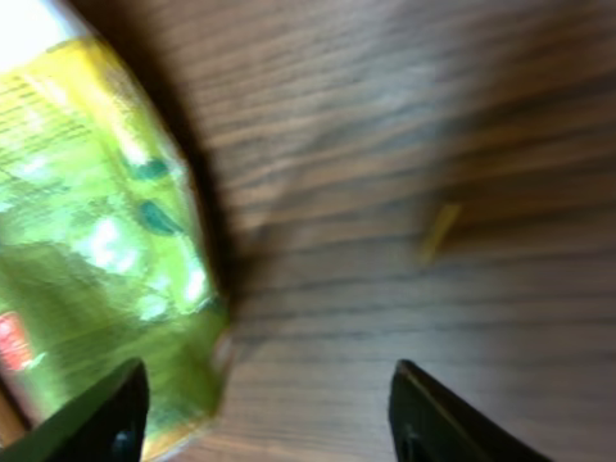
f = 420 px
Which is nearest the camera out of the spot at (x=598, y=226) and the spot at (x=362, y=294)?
spot at (x=598, y=226)
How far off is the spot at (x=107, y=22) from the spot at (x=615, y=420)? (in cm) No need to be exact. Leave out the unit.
18
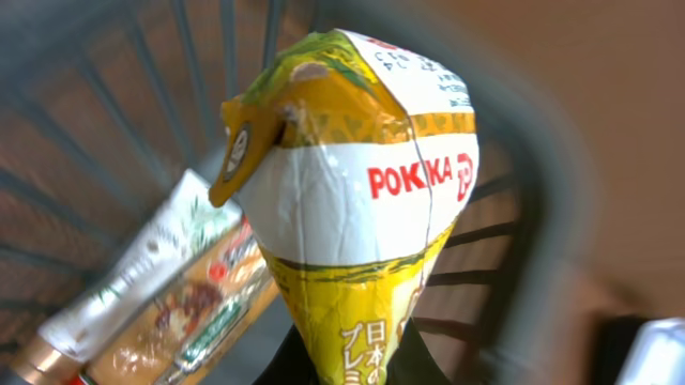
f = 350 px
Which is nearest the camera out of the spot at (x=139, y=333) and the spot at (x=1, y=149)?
spot at (x=1, y=149)
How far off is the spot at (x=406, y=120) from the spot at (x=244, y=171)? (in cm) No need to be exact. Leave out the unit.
3
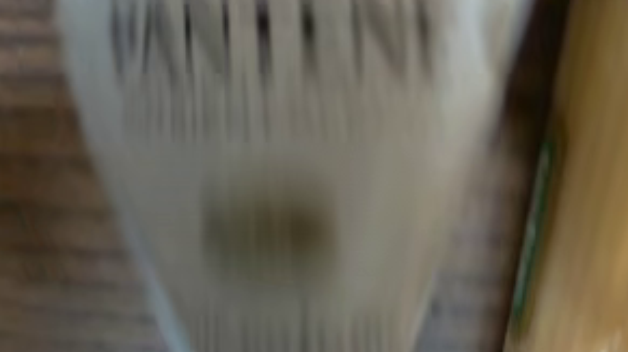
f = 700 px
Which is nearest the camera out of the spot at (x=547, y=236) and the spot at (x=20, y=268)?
spot at (x=547, y=236)
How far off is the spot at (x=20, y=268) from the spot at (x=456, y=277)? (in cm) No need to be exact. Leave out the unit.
7
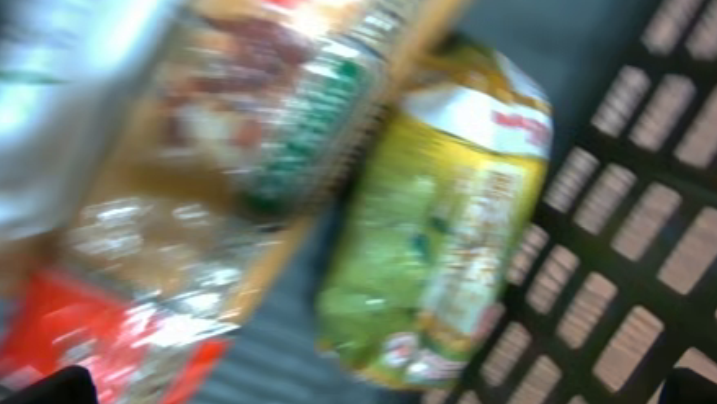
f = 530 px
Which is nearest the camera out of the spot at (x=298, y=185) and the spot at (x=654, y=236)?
spot at (x=654, y=236)
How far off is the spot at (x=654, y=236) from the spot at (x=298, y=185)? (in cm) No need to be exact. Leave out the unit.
13
